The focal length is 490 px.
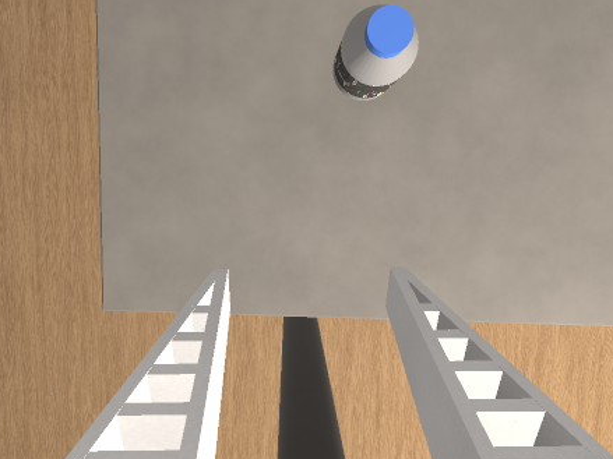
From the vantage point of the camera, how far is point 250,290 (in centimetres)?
45.9

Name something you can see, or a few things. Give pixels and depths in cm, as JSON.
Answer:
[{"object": "bottle", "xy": [374, 52], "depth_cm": 33.3}]

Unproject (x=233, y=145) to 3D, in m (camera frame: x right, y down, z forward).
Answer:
(-0.066, -0.076, 0.445)

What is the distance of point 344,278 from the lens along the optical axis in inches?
18.15

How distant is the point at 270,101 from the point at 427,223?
0.18 metres

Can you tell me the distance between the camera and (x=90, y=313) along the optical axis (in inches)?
54.48

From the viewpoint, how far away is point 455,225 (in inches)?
18.09

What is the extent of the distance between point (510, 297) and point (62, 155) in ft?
4.12

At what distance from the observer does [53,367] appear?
4.582ft

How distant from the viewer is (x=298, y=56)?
0.44m

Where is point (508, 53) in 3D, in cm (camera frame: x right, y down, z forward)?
(17.5, -15.3, 44.5)

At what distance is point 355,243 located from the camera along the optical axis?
458 millimetres

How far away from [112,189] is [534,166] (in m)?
0.38

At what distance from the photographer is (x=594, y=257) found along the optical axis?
46.7cm
